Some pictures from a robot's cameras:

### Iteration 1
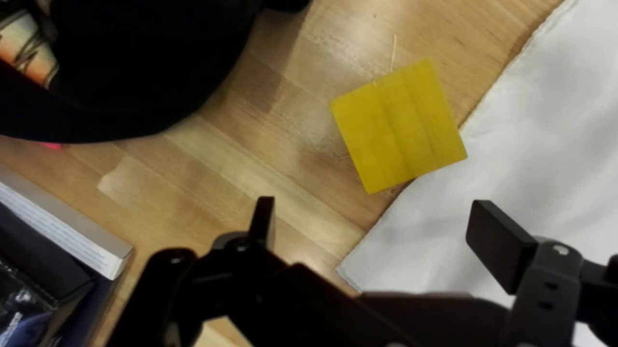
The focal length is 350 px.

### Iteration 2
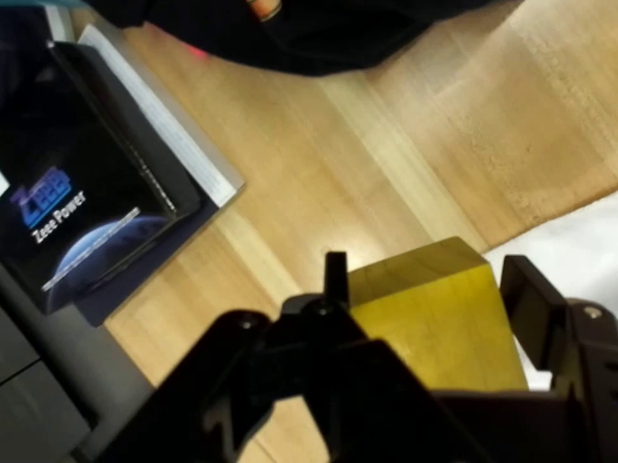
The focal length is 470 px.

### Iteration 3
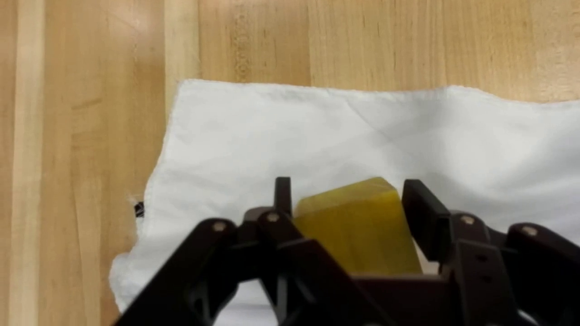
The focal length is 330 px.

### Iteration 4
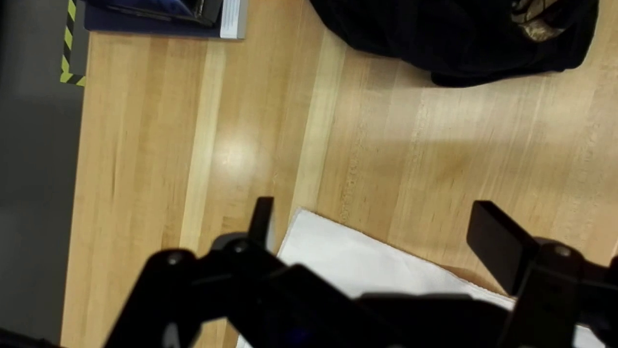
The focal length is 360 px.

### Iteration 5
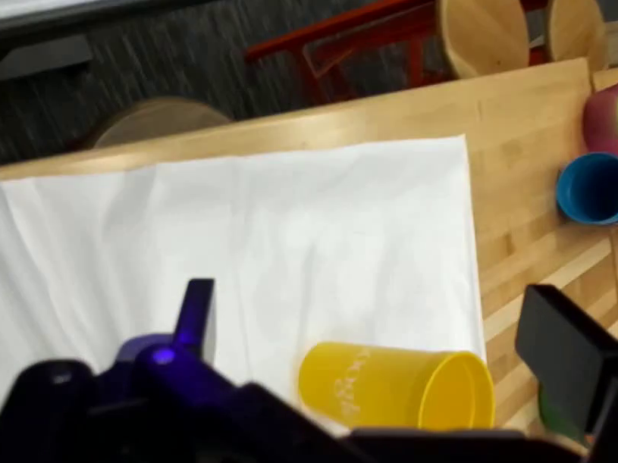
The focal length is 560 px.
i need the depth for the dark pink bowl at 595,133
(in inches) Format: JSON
{"answer_in": 32.2}

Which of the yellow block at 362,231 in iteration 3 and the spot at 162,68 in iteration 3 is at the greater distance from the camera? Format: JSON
{"answer": "spot at 162,68 in iteration 3"}

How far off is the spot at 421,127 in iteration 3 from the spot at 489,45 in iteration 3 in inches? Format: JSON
{"answer_in": 2.5}

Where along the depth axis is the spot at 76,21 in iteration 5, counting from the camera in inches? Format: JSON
{"answer_in": 12.5}

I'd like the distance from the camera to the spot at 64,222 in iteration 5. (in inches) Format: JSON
{"answer_in": 12.9}

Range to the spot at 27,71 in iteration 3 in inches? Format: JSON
{"answer_in": 10.7}

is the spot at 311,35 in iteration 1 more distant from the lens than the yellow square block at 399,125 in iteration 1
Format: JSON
{"answer": true}

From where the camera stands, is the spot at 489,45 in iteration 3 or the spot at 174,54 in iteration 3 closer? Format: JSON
{"answer": "spot at 489,45 in iteration 3"}

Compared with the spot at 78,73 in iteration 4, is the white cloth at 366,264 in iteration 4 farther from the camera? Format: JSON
{"answer": false}

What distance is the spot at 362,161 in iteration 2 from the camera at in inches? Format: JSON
{"answer_in": 11.8}

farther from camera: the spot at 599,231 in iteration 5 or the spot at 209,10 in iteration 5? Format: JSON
{"answer": "spot at 209,10 in iteration 5"}

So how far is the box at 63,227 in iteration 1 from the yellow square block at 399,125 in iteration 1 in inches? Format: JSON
{"answer_in": 9.3}

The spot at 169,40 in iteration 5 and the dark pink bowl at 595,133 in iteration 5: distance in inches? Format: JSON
{"answer_in": 42.7}

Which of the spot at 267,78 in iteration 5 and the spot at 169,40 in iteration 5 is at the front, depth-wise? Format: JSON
{"answer": "spot at 169,40 in iteration 5"}

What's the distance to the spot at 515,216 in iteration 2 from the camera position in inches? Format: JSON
{"answer_in": 10.7}

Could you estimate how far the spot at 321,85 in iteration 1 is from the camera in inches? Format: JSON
{"answer_in": 8.5}

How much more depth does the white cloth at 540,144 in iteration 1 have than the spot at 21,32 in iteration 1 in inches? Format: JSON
{"answer_in": 2.4}

